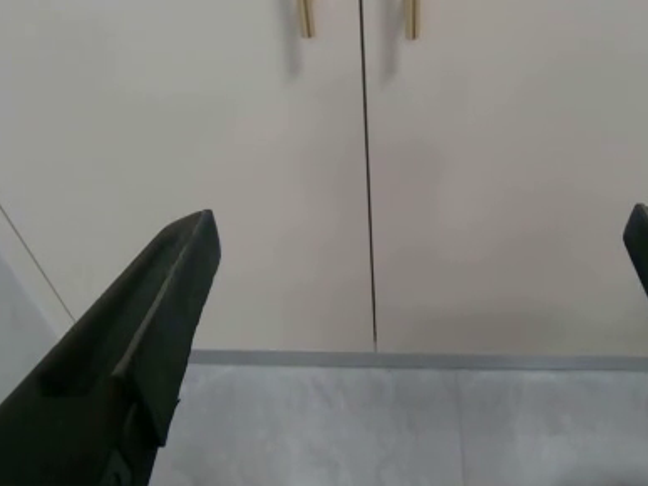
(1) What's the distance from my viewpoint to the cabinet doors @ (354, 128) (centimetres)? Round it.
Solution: It's 47 centimetres away.
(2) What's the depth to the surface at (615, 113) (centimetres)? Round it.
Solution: 43 centimetres, roughly.
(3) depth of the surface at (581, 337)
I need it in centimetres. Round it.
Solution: I'd say 64 centimetres.
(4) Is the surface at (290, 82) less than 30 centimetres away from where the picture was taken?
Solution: no
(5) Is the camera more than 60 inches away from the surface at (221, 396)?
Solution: no
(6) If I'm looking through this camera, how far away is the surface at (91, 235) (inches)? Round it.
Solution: 24 inches.
